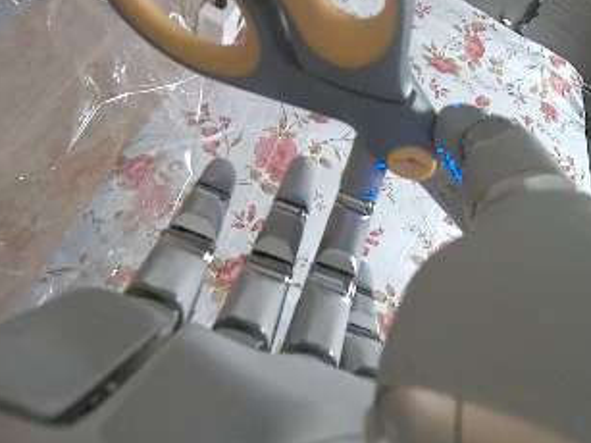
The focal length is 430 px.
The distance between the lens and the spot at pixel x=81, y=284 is 56.1 cm.
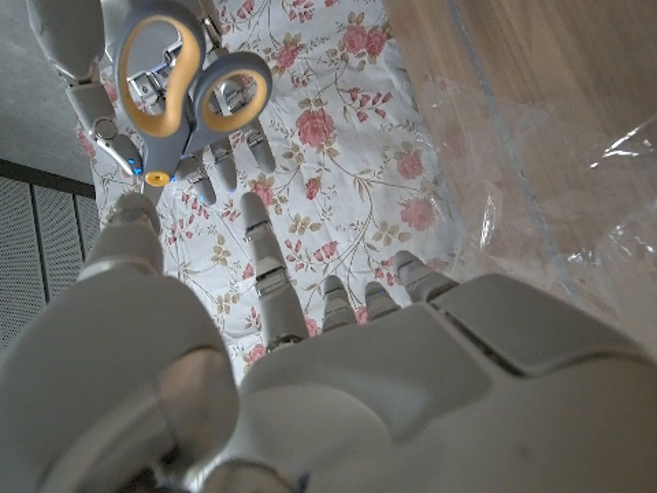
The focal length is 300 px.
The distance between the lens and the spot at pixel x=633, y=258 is 20.7 cm.
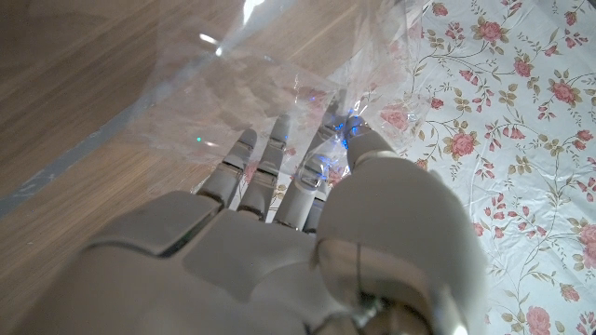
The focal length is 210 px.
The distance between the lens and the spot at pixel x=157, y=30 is 18.0 cm.
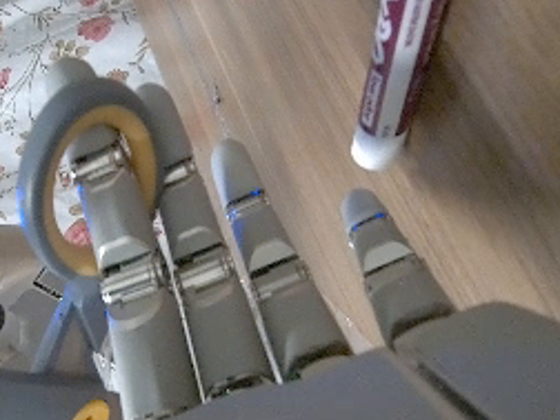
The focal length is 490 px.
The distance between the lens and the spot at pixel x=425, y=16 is 15.7 cm.
